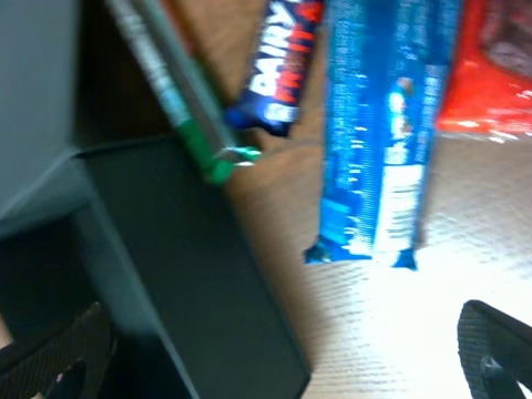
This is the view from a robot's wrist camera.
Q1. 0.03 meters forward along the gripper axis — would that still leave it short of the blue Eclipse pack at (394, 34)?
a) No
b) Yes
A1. b)

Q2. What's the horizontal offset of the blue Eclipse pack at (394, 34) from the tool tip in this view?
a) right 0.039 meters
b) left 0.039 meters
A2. a)

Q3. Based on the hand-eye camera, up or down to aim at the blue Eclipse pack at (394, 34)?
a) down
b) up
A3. b)

